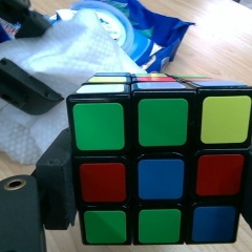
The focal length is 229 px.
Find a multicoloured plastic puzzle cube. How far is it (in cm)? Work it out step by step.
Location: (162, 162)
Opposite edges: (73, 159), (246, 159)
Apparent size = 246 - 73 = 173 px
True size: about 5.7 cm
Distance = focal length * true size / apparent size = 229 * 5.7 / 173 = 7.5 cm
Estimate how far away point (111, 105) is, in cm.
6.8
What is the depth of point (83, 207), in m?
0.078
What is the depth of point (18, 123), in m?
0.151
